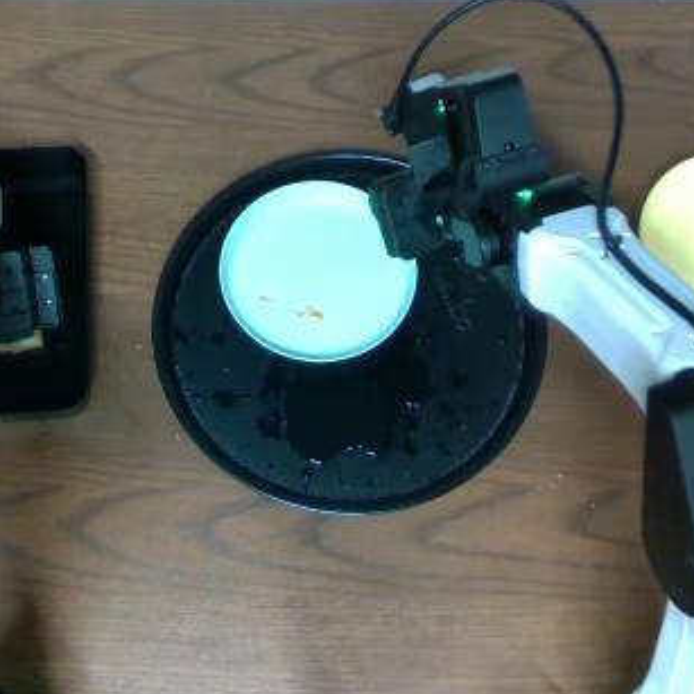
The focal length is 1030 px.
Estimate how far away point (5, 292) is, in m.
0.83
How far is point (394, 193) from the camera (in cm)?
82.3
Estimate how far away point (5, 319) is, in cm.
83.6
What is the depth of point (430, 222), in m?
0.82
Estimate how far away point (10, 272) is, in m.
0.83
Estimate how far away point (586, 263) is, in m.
0.60
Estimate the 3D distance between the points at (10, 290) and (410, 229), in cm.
32.6
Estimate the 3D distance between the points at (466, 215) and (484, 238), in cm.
4.1
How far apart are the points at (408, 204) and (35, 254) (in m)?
0.31
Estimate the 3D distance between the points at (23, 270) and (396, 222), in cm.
30.2
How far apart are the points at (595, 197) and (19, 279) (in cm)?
44.2
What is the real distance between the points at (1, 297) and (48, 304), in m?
0.04
